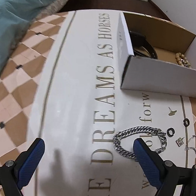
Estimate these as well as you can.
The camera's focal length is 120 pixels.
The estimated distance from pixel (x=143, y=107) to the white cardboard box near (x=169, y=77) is 57 mm.
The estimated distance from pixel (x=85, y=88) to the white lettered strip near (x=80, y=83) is 12 mm.
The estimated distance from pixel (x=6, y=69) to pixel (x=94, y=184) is 275 mm.
